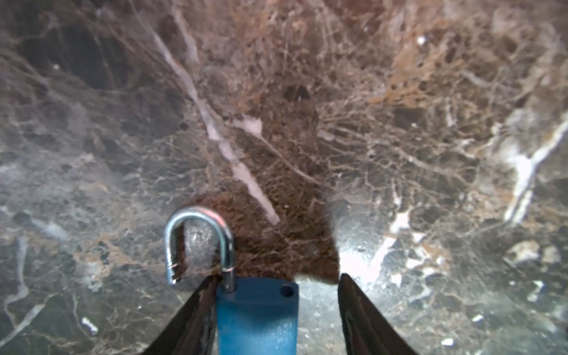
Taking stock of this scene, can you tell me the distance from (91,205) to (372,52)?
13.1 centimetres

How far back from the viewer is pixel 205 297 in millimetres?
76

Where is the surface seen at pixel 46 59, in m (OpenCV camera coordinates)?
(-0.087, -0.039, 0.074)

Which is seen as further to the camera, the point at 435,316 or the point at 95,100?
the point at 435,316

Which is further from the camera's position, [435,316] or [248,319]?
[435,316]

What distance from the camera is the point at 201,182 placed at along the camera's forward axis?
0.283ft

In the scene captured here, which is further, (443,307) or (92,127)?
(443,307)

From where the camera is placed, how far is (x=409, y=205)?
9.1cm

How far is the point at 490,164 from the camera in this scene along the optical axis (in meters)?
0.088

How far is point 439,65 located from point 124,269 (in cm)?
16.0

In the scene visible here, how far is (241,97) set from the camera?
0.079 metres

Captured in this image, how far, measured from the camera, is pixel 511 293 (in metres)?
0.104

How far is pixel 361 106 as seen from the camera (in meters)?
0.081

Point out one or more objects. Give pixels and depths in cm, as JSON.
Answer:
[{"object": "silver shackle", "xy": [198, 215], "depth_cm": 8.8}, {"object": "brown marble tabletop", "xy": [399, 123], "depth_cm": 8.3}]

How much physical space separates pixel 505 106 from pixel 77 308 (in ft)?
0.702

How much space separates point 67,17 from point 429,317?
20.3cm

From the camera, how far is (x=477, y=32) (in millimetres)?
76

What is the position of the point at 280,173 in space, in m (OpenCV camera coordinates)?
(0.001, 0.001, 0.086)
